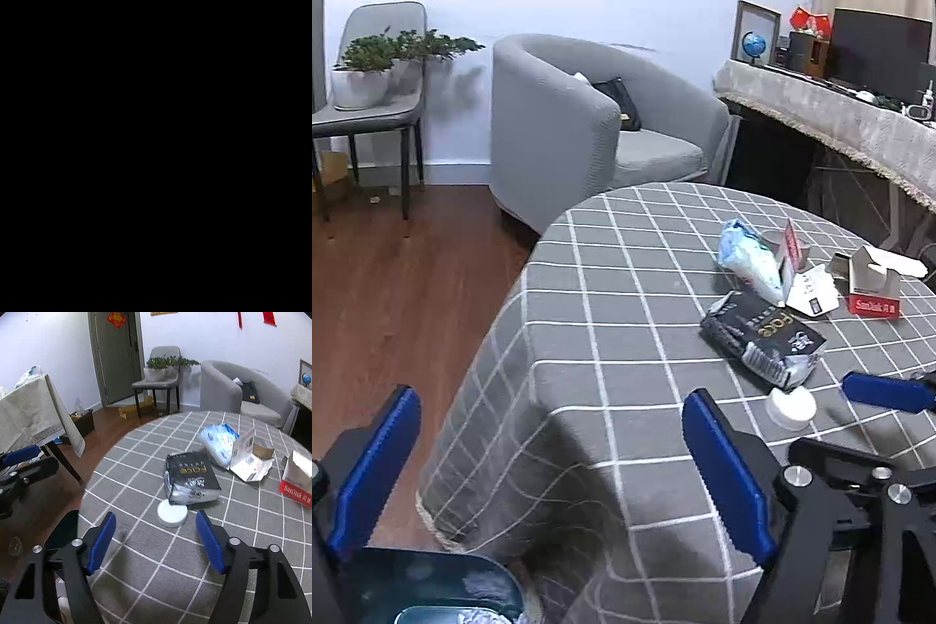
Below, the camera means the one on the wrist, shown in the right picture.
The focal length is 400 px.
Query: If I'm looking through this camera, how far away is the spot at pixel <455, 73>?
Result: 130.1 cm
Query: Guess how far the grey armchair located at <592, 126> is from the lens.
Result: 85.6 cm
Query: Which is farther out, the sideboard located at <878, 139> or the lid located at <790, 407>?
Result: the sideboard
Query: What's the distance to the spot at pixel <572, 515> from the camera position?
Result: 28.8 cm
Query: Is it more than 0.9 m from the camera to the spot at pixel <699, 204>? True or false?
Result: false
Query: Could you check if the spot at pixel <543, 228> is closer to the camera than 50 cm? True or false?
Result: false
